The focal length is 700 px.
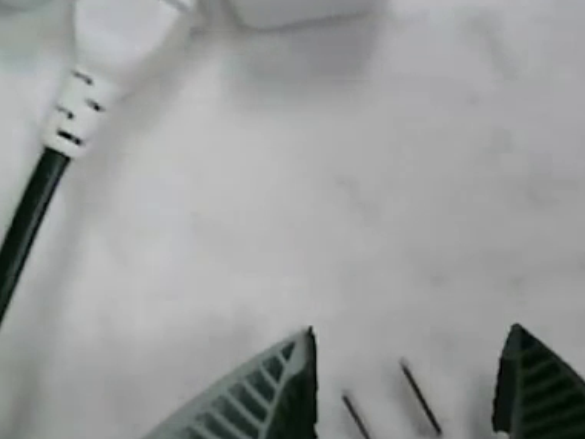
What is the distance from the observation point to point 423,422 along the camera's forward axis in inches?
4.87

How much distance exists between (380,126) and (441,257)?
0.085ft

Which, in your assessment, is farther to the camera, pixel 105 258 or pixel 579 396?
pixel 105 258

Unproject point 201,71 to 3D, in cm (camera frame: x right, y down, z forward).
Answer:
(-1.7, -2.7, 13.0)

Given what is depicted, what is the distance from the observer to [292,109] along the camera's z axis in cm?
12.7

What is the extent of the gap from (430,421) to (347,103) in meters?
0.059

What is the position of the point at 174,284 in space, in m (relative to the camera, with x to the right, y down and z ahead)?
(-0.022, 0.012, 0.131)

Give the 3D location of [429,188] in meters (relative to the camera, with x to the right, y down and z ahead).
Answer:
(0.024, -0.006, 0.124)

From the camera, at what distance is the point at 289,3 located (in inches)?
4.59

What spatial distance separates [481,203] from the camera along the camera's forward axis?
123 mm

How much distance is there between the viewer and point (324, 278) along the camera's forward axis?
0.127m

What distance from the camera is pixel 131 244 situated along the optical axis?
133mm

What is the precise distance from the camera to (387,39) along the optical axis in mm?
123

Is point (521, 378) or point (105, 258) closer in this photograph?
point (521, 378)

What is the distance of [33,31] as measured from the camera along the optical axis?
136mm

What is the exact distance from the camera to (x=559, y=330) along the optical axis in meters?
0.123

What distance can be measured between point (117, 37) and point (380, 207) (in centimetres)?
5.4

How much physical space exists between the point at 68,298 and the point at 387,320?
0.196 ft

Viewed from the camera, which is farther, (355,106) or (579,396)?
(355,106)
